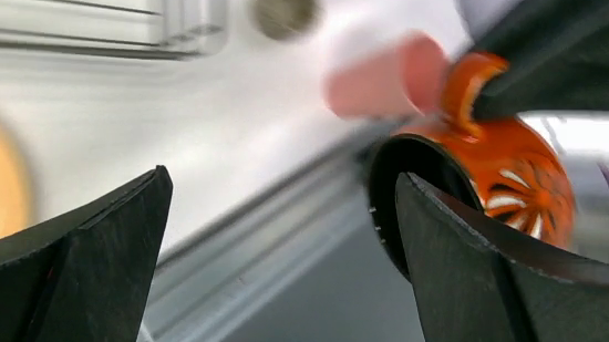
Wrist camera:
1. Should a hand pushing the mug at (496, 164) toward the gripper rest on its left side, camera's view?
no
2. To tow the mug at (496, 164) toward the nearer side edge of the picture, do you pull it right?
yes
